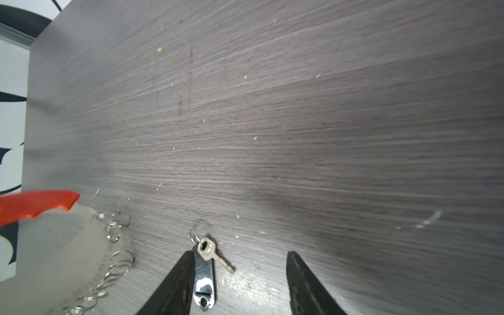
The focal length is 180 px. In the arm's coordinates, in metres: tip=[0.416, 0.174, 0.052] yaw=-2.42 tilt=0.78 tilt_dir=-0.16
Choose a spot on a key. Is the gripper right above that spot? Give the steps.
Key: pixel (207, 247)
Going straight down, the gripper lands at: (265, 240)
Offset right in the image ≈ -0.051 m
Offset up in the image ≈ -0.012 m
Image right, in the arm's axes = (cos(yaw), sin(yaw)) = (cos(-2.42), sin(-2.42)) = (-0.751, -0.661)
Image up, in the arm's axes = (-sin(yaw), cos(yaw)) = (0.661, -0.751)
Move = offset right · image right + offset up · image up = -0.051 · (-0.751, -0.661) + (-0.012) · (0.661, -0.751) = (0.030, 0.043) m
Goal = tip + move = (0.416, 0.174) + (0.030, 0.043) = (0.446, 0.217) m
Length of the move = √(0.030² + 0.043²) = 0.052 m
Lined up (within 0.02 m)? 0.052 ≥ 0.02, so no
